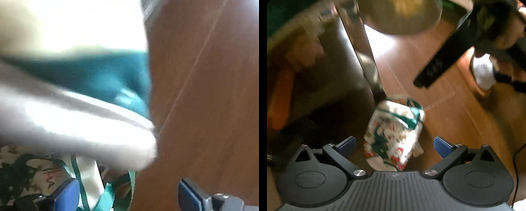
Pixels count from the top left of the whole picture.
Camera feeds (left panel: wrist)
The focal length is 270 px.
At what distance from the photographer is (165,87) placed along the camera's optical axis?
35.3 cm

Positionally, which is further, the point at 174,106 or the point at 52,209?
the point at 174,106

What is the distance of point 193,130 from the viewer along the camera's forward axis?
1.094 ft

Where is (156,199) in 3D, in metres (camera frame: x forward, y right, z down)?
(0.307, 0.032, 0.112)

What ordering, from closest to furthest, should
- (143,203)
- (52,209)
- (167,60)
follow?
(52,209) < (143,203) < (167,60)

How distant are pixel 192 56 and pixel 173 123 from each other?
3.97 inches

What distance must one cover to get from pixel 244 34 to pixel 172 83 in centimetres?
14.7

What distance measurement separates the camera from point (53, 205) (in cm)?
9.2

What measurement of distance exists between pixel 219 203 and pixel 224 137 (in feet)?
0.820

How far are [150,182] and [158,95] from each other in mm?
111

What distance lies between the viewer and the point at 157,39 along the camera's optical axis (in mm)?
378

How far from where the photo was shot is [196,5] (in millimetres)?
402

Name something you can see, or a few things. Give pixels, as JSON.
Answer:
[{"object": "cup", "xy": [42, 187]}]

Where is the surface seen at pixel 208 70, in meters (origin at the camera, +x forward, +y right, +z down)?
(0.359, 0.108, -0.049)

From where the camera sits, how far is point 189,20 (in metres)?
0.390

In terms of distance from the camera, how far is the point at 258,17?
0.390m

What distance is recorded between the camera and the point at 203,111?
341 millimetres

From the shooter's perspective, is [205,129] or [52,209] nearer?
[52,209]
